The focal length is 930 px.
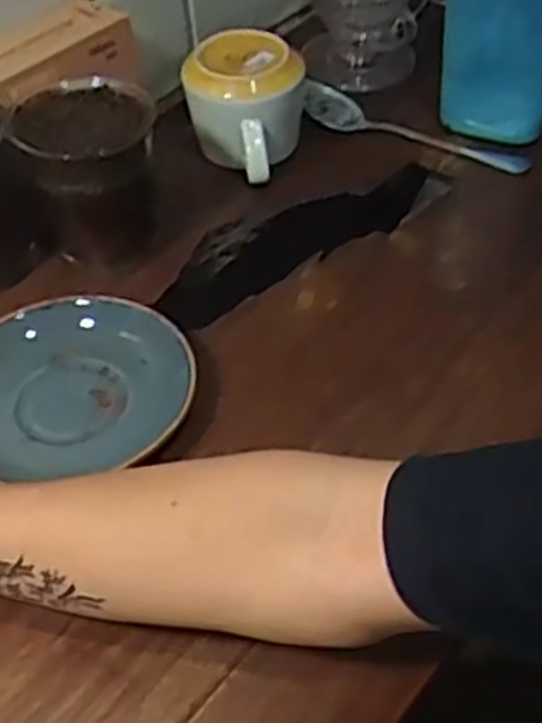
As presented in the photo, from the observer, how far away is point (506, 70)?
66.5 cm

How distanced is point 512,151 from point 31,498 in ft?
1.500

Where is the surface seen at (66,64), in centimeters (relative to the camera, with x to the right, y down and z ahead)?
(-13.0, -18.9, 61.4)

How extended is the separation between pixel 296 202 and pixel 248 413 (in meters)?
0.195

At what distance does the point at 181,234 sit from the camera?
2.037ft

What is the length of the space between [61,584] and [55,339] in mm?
199

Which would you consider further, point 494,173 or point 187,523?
point 494,173

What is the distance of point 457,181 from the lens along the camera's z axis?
671 millimetres

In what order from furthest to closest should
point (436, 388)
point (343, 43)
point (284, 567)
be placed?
point (343, 43), point (436, 388), point (284, 567)

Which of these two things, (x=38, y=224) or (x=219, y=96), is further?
(x=219, y=96)

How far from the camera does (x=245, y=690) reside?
0.420 m

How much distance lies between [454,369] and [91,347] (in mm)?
216

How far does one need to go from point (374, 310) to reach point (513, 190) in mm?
153

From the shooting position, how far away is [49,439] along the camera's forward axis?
51.9cm

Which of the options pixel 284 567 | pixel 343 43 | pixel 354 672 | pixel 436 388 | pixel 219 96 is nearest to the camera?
pixel 284 567

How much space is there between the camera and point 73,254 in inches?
24.29

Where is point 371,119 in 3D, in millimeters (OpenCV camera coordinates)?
(79, -189, 732)

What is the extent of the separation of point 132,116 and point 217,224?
0.313 feet

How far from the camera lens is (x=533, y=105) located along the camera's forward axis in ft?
2.210

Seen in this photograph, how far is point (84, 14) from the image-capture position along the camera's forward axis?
638mm

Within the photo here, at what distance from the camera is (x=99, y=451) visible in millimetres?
507

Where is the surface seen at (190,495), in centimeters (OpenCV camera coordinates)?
(-3.3, 5.6, 38.4)

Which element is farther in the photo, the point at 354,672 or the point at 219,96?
the point at 219,96
